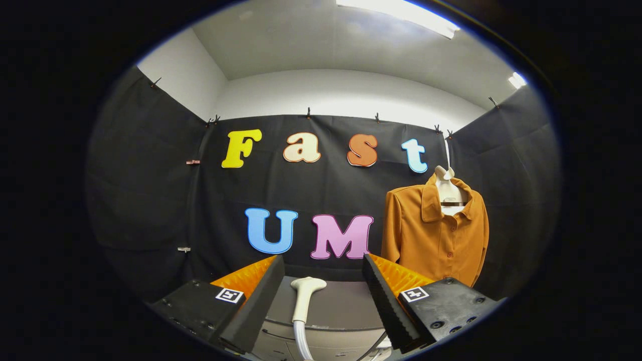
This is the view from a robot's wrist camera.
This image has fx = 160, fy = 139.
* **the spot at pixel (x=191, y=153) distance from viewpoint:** 91 cm
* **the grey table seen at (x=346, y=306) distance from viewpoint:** 35 cm
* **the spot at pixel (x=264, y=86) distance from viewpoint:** 127 cm
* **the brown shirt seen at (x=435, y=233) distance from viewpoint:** 38 cm
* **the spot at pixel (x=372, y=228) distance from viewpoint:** 90 cm
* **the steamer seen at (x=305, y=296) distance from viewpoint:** 36 cm
